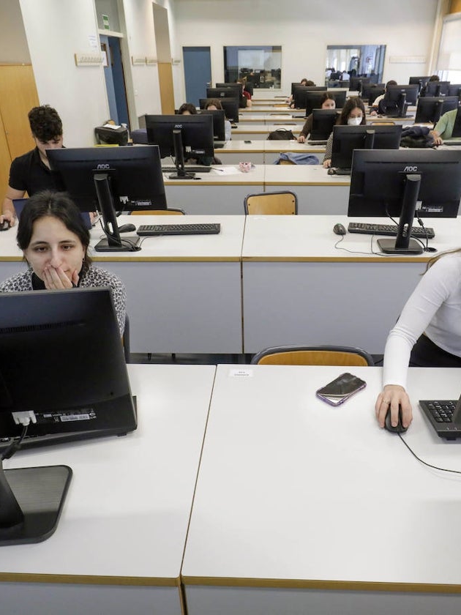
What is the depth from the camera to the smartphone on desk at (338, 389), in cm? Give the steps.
Opposite edges: (322, 401), (358, 377)
True size parallel to the image plane ≈ 12.5 cm
Size in the image = √((358 − 322)² + (401 − 377)²) = 43 px
Focal length ≈ 450 px
Depth = focal length × true size ÷ size in the image = 450 × 12.5 ÷ 43 = 130.8 cm
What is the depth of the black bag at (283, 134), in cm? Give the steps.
Opposite edges: (266, 138), (296, 138)
True size parallel to the image plane ≈ 35.8 cm
Size in the image = 296 − 266 = 30 px
Depth = focal length × true size ÷ size in the image = 450 × 35.8 ÷ 30 = 537.0 cm
